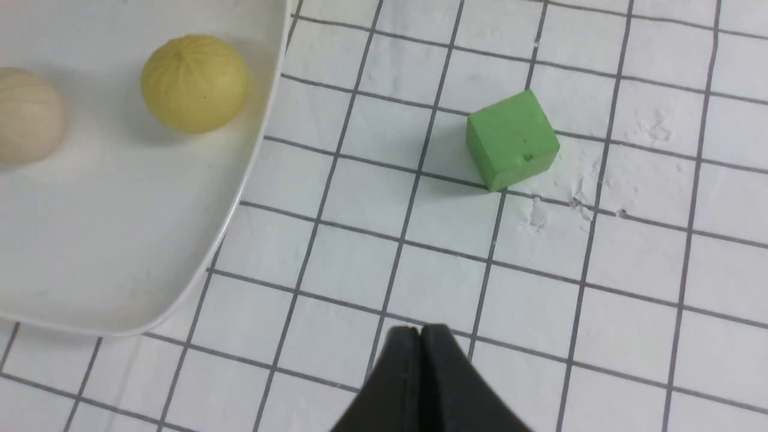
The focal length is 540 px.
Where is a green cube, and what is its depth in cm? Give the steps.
Pixel: (513, 144)
Edges: (473, 157), (550, 124)
Apparent size = √((550 − 473)² + (157 − 124)²) = 84 px
Actual size ≈ 4.2 cm
Depth = focal length × actual size ÷ apparent size = 540 × 4.2 ÷ 84 = 27.0 cm
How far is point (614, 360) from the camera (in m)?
0.269
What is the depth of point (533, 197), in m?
0.295
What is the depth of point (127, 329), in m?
0.272
